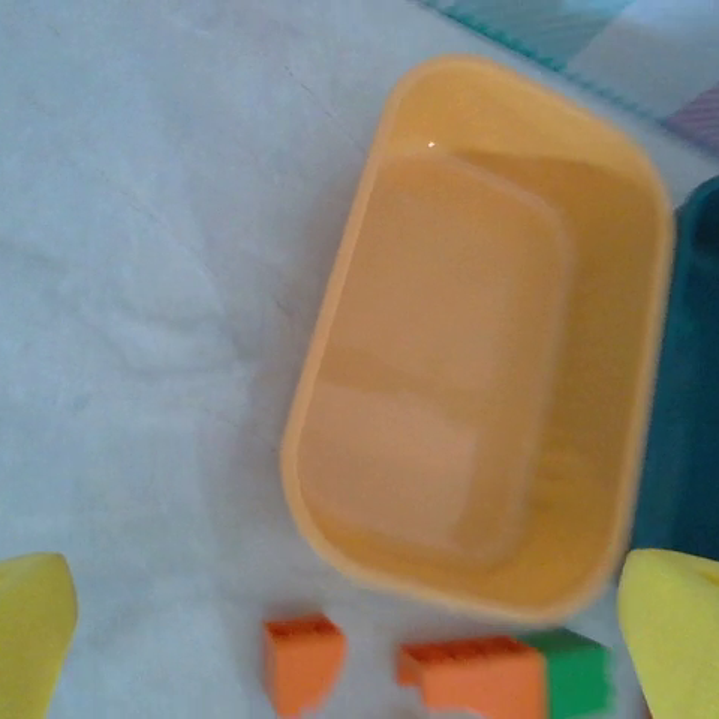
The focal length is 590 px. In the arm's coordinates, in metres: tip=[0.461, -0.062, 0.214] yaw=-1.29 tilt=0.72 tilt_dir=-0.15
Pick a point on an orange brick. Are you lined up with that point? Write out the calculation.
Orange brick: at (304, 658)
Going straight down, the gripper lands at: (199, 513)
Error right in the image: about 0.042 m
Error up in the image: about -0.060 m
Image right, in the arm's axes = (cos(yaw), sin(yaw)) = (cos(-1.29), sin(-1.29)) = (0.277, -0.961)
Image up, in the arm's axes = (-sin(yaw), cos(yaw)) = (0.961, 0.277)
Move = error right * image right + error up * image up = 0.042 * (0.277, -0.961) + (-0.060) * (0.961, 0.277) = (-0.046, -0.057) m
Goal = tip + move = (0.461, -0.062) + (-0.046, -0.057) = (0.415, -0.119) m
Distance to move = sqrt((-0.046)^2 + (-0.057)^2) = 0.073 m
Lined up (within 0.02 m)? 0.073 >= 0.02, so no
